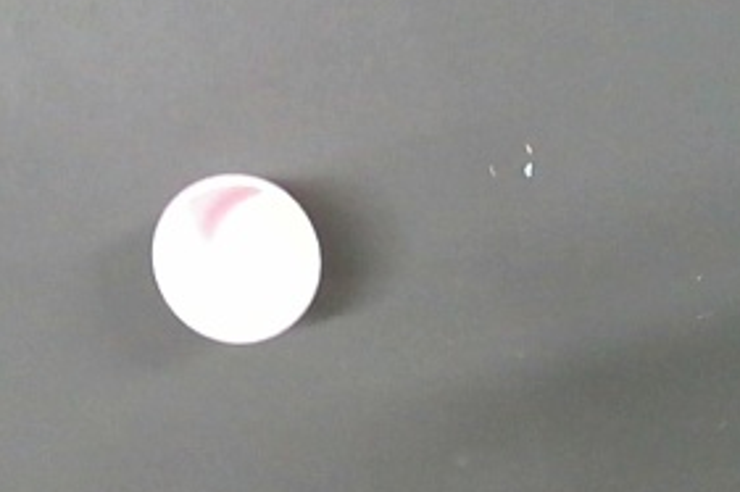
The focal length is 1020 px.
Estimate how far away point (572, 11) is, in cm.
51.8
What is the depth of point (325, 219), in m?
0.545
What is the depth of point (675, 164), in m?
0.537
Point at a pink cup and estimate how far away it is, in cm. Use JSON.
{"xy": [235, 256], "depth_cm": 49.0}
